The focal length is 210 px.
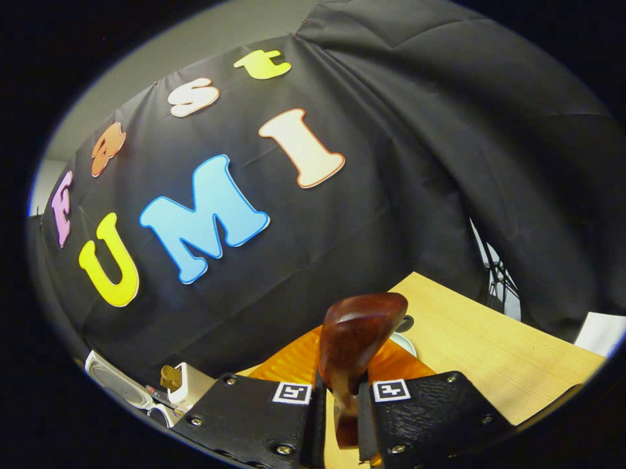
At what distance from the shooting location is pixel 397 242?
2.065 ft

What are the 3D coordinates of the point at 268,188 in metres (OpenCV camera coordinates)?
(-0.129, -0.148, 0.575)

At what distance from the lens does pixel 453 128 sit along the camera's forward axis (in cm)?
42.9

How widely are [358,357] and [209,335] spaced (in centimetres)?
66.7

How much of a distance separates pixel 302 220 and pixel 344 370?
53.8 cm

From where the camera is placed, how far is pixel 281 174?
58.1 centimetres

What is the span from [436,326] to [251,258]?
49.8 centimetres

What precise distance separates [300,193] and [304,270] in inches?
9.87

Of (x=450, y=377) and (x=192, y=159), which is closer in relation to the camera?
(x=450, y=377)

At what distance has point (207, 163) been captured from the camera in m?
0.534

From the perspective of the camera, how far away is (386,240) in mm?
621

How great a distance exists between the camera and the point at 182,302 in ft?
1.704

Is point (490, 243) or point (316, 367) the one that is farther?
point (490, 243)

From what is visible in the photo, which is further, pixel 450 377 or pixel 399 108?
pixel 399 108

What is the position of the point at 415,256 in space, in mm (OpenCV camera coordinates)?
(347, 87, 644)

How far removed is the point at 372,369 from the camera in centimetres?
7.8

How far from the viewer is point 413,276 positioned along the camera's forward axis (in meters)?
0.521

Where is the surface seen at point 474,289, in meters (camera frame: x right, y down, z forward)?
(0.645, 0.254, 0.632)

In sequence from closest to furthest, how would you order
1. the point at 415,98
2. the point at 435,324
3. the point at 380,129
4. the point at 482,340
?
the point at 482,340 < the point at 435,324 < the point at 415,98 < the point at 380,129

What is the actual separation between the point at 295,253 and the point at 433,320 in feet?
1.333

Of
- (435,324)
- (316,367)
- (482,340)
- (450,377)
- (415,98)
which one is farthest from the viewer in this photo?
(415,98)

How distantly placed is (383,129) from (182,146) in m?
0.668

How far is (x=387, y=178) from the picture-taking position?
0.615 m
